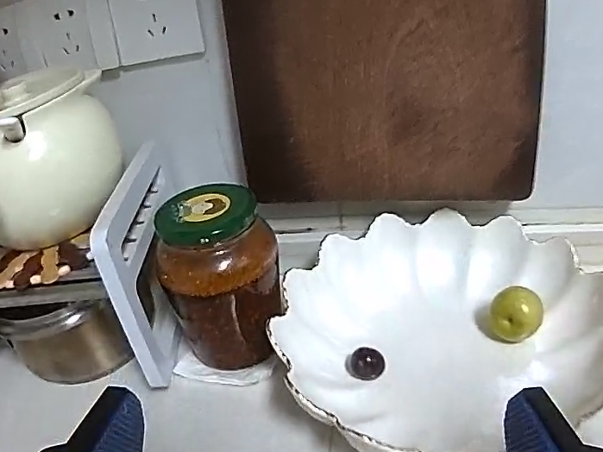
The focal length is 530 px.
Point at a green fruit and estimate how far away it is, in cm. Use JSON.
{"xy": [513, 317], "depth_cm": 42.1}
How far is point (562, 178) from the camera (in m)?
0.497
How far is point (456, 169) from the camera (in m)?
0.466
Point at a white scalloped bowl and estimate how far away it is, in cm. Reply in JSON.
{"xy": [408, 292], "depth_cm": 50.3}
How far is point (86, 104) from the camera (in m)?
0.401
